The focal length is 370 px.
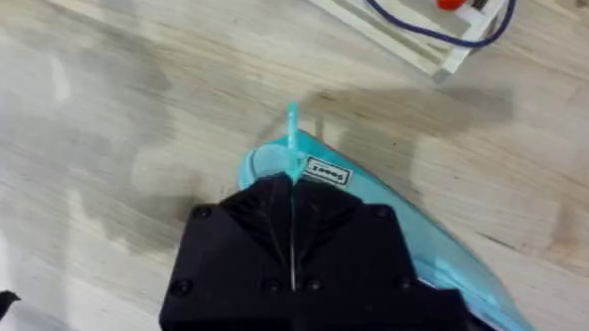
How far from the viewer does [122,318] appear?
0.337 meters

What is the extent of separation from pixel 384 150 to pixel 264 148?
9.8 centimetres

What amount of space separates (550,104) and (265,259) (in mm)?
261

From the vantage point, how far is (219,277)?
13.5 centimetres

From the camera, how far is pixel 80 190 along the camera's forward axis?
1.099 feet

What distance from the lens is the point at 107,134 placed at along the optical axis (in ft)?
1.078

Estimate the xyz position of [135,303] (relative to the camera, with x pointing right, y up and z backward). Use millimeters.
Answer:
(-144, -125, -334)

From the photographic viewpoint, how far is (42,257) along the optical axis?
344 mm

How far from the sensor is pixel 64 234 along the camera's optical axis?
1.114ft

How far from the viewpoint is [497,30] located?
0.788 ft

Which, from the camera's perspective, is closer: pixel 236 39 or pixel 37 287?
pixel 236 39

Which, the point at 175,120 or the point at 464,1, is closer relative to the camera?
the point at 464,1

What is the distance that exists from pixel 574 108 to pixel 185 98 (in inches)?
12.14

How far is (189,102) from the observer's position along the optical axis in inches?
12.49

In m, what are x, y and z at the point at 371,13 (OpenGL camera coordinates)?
(0.059, 0.118, -0.284)

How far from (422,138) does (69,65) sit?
31.6 cm

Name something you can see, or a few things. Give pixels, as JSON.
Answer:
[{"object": "bag", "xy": [436, 244]}]

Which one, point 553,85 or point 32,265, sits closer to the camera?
point 553,85
